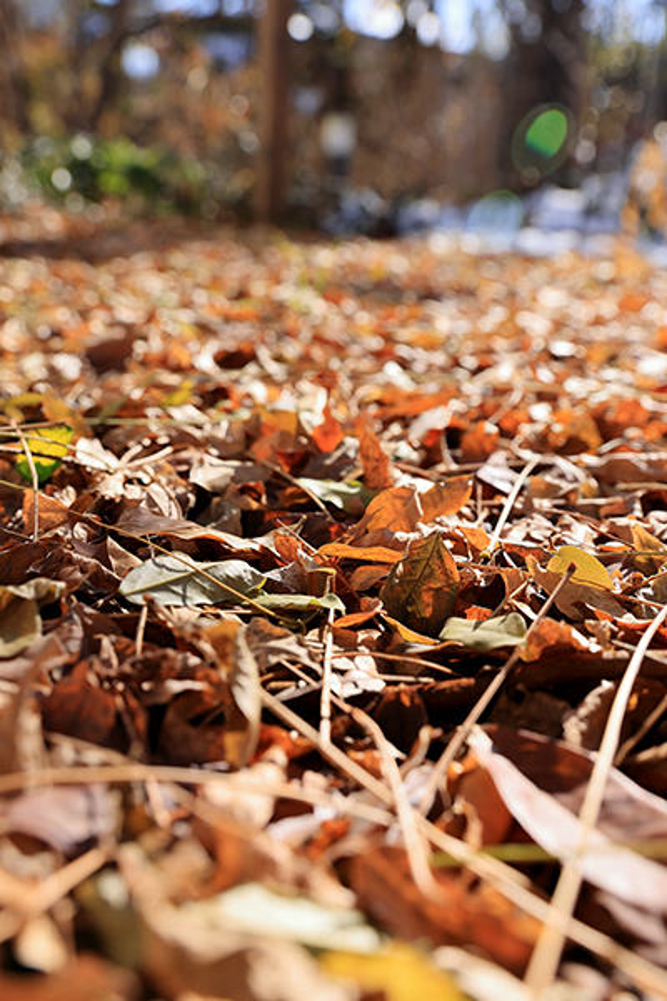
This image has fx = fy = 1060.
(1) Are the camera and the curled dry leaf seen at (x=422, y=586) separated by more than 80 cm? (Y/N)
Solution: N.
(2) Please tell me the depth of the broken leaf fragment seen at (x=239, y=691) as seen from the camera. Answer in cm. Leave out the unit.
Solution: 33.0
(3) Straight-line distance, the fallen leaf seen at (x=190, y=581) to the curled dry leaf seen at (x=422, y=586) (cm)? Leave out the unit.
Solution: 8.6
